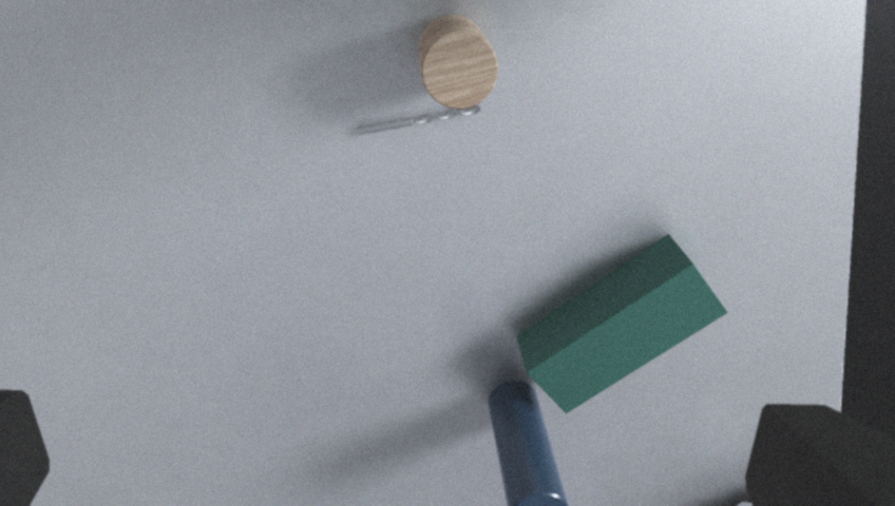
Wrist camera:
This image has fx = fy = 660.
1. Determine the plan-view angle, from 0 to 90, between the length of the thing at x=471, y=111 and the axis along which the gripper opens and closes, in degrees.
9 degrees
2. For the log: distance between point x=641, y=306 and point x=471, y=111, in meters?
0.120 m
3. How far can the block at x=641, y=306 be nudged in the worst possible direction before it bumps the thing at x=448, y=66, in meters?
0.124 m
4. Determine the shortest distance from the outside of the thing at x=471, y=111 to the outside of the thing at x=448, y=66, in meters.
0.010 m
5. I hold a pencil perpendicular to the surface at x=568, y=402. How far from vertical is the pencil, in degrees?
0 degrees
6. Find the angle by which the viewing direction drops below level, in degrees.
62 degrees
